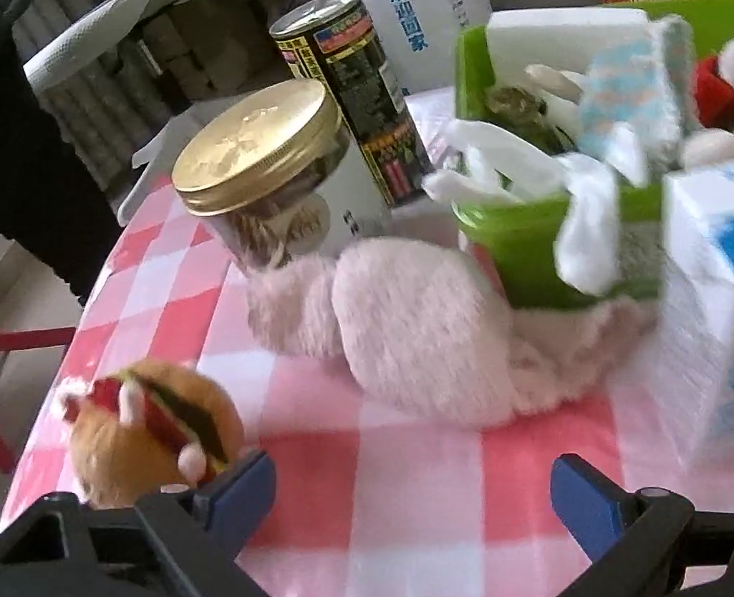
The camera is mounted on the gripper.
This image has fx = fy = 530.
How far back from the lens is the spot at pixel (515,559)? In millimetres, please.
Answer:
167 millimetres
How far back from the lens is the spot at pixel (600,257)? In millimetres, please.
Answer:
151 millimetres
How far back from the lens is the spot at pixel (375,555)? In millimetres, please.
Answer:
190 millimetres
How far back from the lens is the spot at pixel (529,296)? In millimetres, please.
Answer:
215 millimetres
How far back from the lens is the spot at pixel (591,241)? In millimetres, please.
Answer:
153 millimetres
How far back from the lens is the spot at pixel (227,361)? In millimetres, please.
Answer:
295 millimetres
